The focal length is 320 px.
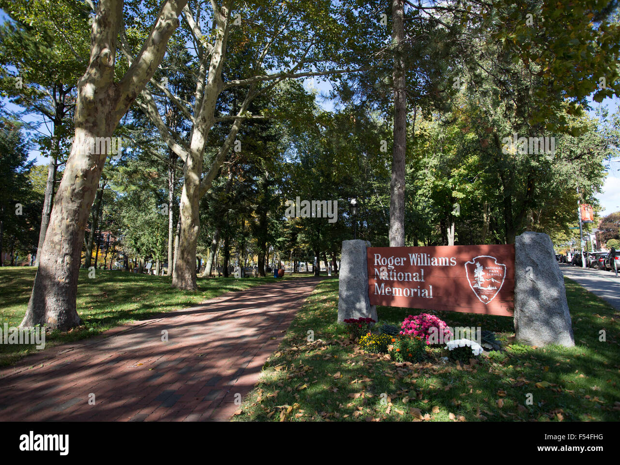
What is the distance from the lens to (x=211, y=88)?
1212cm

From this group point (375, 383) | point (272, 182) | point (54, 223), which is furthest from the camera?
point (272, 182)

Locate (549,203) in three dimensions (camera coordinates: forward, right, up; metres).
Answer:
(26.64, 20.01, 2.42)

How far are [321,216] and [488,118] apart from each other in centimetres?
1417

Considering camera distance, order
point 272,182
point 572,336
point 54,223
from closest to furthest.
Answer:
point 572,336, point 54,223, point 272,182

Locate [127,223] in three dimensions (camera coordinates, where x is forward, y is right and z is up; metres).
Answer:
(32.01, -18.19, 0.95)

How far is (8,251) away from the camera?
42652mm

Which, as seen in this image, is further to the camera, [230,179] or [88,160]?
[230,179]

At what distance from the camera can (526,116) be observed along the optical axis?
332 inches

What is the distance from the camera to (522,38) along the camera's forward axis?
5.19m

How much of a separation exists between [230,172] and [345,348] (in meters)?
19.3

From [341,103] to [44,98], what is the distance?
16815 millimetres

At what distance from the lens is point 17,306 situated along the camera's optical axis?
8.53 metres

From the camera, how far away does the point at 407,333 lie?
5353 millimetres

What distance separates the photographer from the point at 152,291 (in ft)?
40.1

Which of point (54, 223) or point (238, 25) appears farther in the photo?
point (238, 25)

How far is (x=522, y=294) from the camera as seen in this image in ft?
16.7

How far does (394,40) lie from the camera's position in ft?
30.0

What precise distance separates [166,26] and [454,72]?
7.45 m

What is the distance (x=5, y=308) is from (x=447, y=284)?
1071 cm

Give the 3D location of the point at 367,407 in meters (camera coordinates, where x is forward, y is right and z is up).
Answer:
(3.48, 0.62, -1.90)

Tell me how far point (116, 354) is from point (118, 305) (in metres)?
4.51

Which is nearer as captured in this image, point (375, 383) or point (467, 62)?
point (375, 383)
